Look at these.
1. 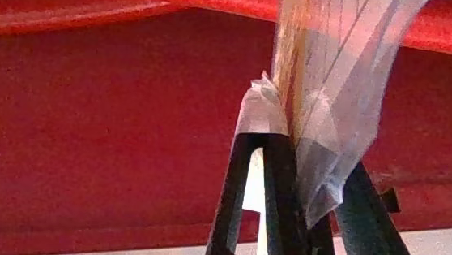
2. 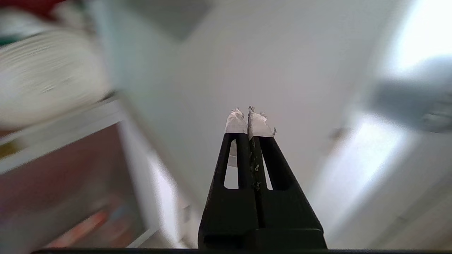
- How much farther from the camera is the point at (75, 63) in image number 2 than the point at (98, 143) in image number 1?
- 0.306 m
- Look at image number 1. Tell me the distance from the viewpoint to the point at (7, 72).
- 0.243 m
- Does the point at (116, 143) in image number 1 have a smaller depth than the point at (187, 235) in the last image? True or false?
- True
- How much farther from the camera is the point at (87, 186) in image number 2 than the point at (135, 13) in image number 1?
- 0.465 m
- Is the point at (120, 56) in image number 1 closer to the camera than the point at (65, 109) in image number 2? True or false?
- True
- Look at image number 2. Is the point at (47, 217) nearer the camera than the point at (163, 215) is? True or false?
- True
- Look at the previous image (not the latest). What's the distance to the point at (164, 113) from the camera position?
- 0.257 m
